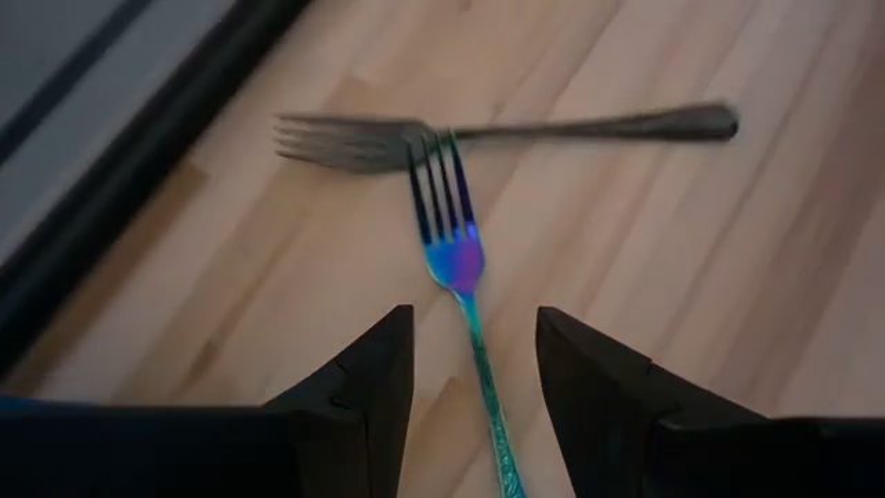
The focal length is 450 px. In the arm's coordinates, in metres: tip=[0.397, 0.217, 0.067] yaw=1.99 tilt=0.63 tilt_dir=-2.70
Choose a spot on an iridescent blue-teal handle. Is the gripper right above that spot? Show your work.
Iridescent blue-teal handle: pixel (505, 458)
Where the gripper would land: (474, 351)
Error right in the image ≈ 0.011 m
Error up in the image ≈ -0.041 m
Image right, in the arm's axes = (cos(yaw), sin(yaw)) = (cos(1.99), sin(1.99)) = (-0.407, 0.913)
Image up, in the arm's axes = (-sin(yaw), cos(yaw)) = (-0.913, -0.407)
Move = error right × image right + error up × image up = 0.011 × (-0.407, 0.913) + (-0.041) × (-0.913, -0.407) = (0.033, 0.027) m
New position = tip + move = (0.397, 0.217) + (0.033, 0.027) = (0.430, 0.244) m
Length of the move = √(0.033² + 0.027²) = 0.043 m
Lined up (within 0.02 m)? 0.043 ≥ 0.02, so no
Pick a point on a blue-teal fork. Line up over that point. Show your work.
Blue-teal fork: pixel (450, 234)
Where the gripper would land: (474, 351)
Error right in the image ≈ -0.010 m
Error up in the image ≈ 0.049 m
Image right, in the arm's axes = (cos(yaw), sin(yaw)) = (cos(1.99), sin(1.99)) = (-0.407, 0.913)
Image up, in the arm's axes = (-sin(yaw), cos(yaw)) = (-0.913, -0.407)
Move = error right × image right + error up × image up = -0.010 × (-0.407, 0.913) + 0.049 × (-0.913, -0.407) = (-0.041, -0.029) m
New position = tip + move = (0.397, 0.217) + (-0.041, -0.029) = (0.356, 0.188) m
Length of the move = √((-0.041)² + (-0.029)²) = 0.050 m
Lined up before the move (within 0.02 m)? 0.050 ≥ 0.02, so no
